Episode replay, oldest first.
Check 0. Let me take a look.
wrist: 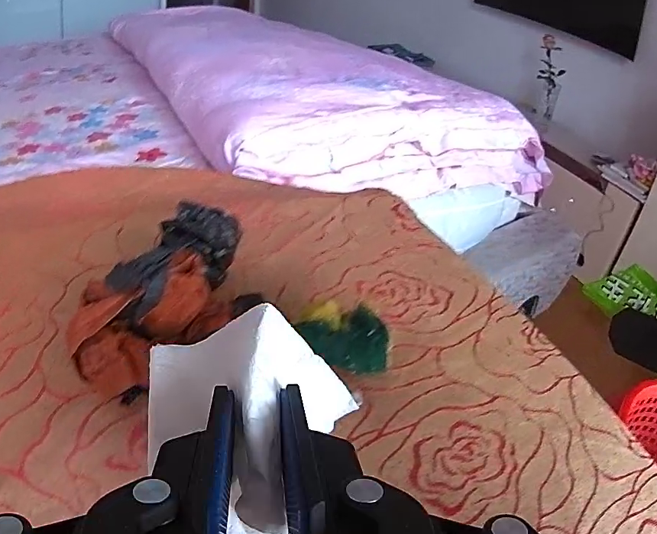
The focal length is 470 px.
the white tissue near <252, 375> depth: 10.7 centimetres.
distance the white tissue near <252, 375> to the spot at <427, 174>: 82.3 centimetres.
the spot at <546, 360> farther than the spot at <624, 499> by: 8.7 centimetres.
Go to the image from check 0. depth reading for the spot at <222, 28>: 138.4 centimetres.
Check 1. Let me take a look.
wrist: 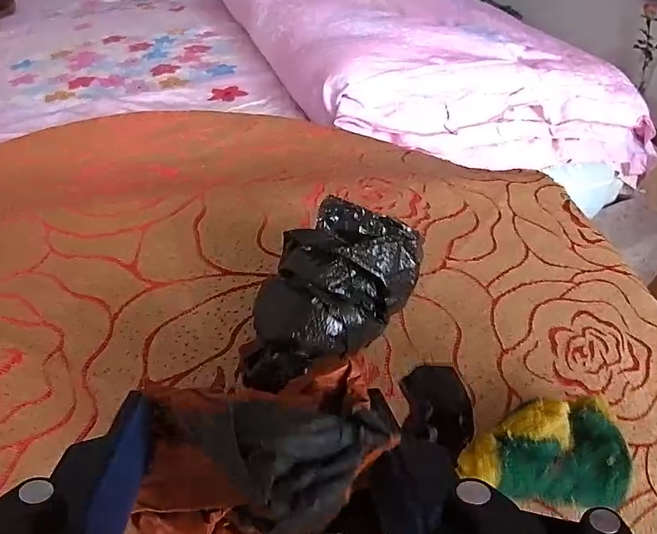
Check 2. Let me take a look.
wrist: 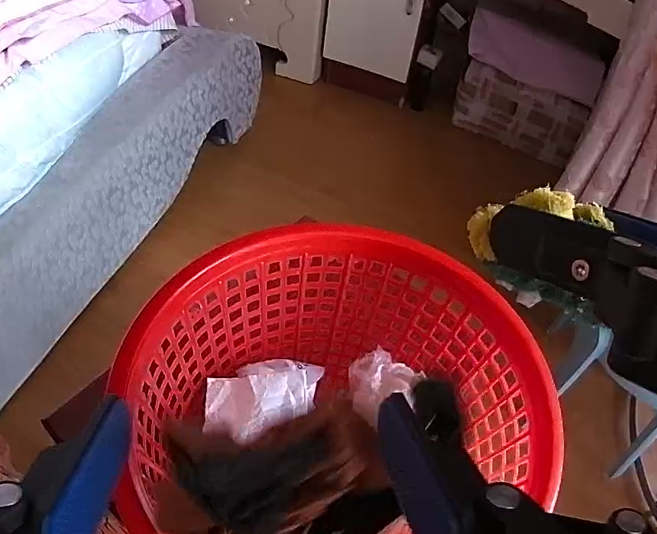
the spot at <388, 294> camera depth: 27.1 centimetres.
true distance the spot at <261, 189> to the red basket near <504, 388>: 91.4 centimetres.
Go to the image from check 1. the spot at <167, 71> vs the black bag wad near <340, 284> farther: The spot at <167, 71>.
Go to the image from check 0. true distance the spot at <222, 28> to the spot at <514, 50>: 142.8 centimetres.
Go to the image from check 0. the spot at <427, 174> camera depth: 87.8 centimetres.
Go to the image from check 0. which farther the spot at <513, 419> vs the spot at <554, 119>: The spot at <554, 119>.
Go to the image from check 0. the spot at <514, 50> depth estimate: 200.6 centimetres.
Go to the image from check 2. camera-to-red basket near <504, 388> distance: 23.0 centimetres.
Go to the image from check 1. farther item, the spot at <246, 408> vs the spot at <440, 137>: The spot at <440, 137>.
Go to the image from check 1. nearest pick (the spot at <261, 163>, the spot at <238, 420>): The spot at <238, 420>.
